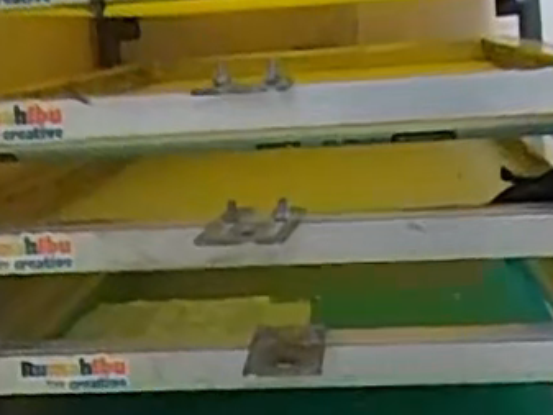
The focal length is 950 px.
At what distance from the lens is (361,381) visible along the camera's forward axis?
0.576 m

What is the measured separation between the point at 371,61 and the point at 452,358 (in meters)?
0.760

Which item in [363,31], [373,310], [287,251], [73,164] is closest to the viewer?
[287,251]

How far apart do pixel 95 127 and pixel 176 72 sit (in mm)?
753

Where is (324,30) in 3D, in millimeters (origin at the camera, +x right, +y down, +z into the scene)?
(60, -223, 1195)

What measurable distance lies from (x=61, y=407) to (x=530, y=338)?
0.997 ft

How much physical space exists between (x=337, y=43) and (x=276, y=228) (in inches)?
28.09

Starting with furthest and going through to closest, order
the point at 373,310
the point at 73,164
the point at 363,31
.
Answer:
the point at 363,31
the point at 373,310
the point at 73,164

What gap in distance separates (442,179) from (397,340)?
280 millimetres

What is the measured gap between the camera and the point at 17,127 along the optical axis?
22.03 inches

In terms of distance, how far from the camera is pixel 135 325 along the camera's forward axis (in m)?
0.739

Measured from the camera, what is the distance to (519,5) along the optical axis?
1.158 meters

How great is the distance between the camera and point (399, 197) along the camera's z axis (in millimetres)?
841

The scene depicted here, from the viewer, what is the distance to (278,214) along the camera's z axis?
0.564 meters

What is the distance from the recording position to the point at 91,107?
549 mm

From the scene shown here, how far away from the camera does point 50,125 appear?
0.561m

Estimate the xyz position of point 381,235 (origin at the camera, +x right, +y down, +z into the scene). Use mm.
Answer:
(61, 16, 548)

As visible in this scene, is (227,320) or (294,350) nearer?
(294,350)

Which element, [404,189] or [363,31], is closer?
[404,189]

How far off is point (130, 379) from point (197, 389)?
0.042 metres

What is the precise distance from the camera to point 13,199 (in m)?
0.726

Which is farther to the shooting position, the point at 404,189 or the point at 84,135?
the point at 404,189

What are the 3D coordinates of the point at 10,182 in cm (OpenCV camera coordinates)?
(-19.8, -1.8, 70.6)
